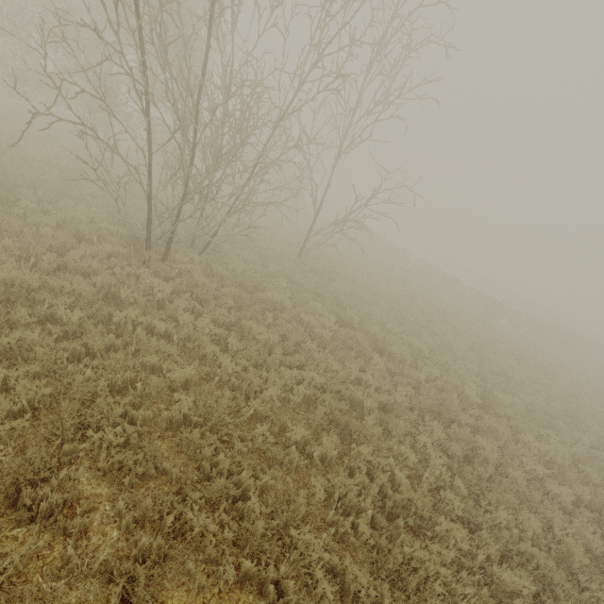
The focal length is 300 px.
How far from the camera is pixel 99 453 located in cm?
411

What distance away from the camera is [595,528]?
6941 mm

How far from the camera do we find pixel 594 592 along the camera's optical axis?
5.55m

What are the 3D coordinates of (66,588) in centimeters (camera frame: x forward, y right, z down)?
(307, -239, 291)

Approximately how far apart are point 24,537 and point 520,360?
777 inches

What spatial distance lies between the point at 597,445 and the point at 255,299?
13.7 m

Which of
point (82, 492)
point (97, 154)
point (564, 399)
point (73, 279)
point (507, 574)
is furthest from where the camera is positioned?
point (97, 154)

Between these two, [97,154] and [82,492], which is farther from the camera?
[97,154]

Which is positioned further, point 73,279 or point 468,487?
point 73,279

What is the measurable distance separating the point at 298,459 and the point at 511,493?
17.3 feet

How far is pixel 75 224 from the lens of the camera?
8.64 meters

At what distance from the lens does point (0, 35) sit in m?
14.1

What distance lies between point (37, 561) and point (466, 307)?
2674 cm

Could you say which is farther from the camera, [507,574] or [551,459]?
[551,459]

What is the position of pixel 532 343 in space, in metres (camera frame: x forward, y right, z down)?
(22.11, 16.89, 3.01)

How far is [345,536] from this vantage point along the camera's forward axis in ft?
15.3

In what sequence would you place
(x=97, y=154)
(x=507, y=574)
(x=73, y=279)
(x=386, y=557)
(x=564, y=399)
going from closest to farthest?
(x=386, y=557), (x=507, y=574), (x=73, y=279), (x=564, y=399), (x=97, y=154)

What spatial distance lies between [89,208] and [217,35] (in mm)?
6670

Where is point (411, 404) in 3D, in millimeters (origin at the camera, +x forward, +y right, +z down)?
(8094, 2947, 2744)

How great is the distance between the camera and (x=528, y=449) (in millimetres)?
9141

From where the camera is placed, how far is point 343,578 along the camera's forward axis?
4.05 m

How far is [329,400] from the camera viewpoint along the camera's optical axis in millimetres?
6699
